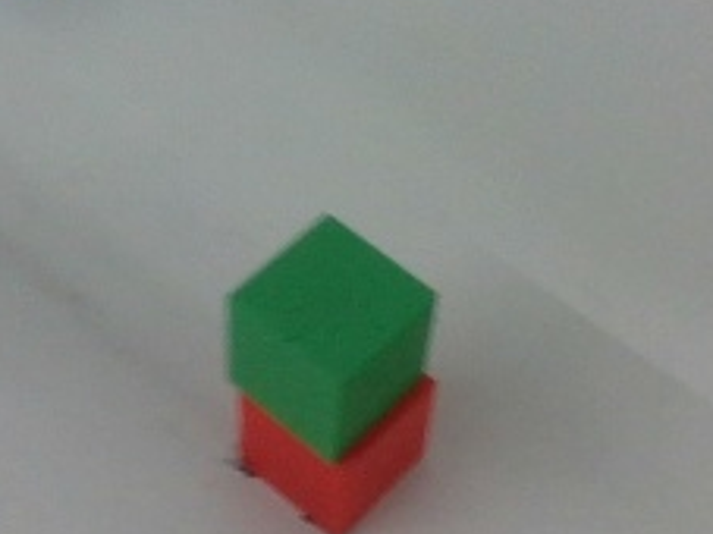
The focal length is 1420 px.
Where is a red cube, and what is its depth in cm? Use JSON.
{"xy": [331, 491], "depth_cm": 49.6}
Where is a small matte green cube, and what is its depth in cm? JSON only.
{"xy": [331, 309], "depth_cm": 45.8}
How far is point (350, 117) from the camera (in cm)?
65.1
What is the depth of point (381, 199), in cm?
62.2
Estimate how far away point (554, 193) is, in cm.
63.2
